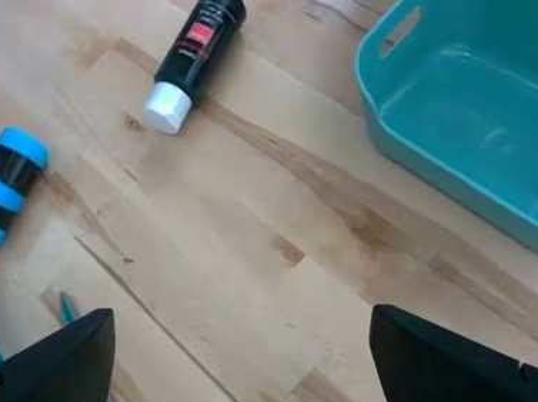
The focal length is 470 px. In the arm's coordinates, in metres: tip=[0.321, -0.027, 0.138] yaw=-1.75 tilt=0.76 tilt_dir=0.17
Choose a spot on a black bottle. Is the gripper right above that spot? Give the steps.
Black bottle: at (216, 20)
Where the gripper would land: (316, 380)
Error right in the image ≈ -0.043 m
Error up in the image ≈ 0.223 m
Image right, in the arm's axes = (cos(yaw), sin(yaw)) = (cos(-1.75), sin(-1.75)) = (-0.178, -0.984)
Image up, in the arm's axes = (-sin(yaw), cos(yaw)) = (0.984, -0.178)
Move = error right * image right + error up * image up = -0.043 * (-0.178, -0.984) + 0.223 * (0.984, -0.178) = (0.227, 0.003) m
Target = tip + move = (0.321, -0.027) + (0.227, 0.003) = (0.548, -0.024) m
Length of the move = sqrt(0.227^2 + 0.003^2) = 0.227 m
Lined up (within 0.02 m)? 0.227 >= 0.02, so no
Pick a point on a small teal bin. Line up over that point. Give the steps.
Small teal bin: at (517, 87)
Where the gripper would land: (316, 380)
Error right in the image ≈ 0.124 m
Error up in the image ≈ 0.159 m
Image right, in the arm's axes = (cos(yaw), sin(yaw)) = (cos(-1.75), sin(-1.75)) = (-0.178, -0.984)
Image up, in the arm's axes = (-sin(yaw), cos(yaw)) = (0.984, -0.178)
Move = error right * image right + error up * image up = 0.124 * (-0.178, -0.984) + 0.159 * (0.984, -0.178) = (0.134, -0.150) m
Target = tip + move = (0.321, -0.027) + (0.134, -0.150) = (0.455, -0.177) m
Length of the move = sqrt(0.134^2 + (-0.150)^2) = 0.201 m
Lined up already (within 0.02 m)? 0.201 >= 0.02, so no
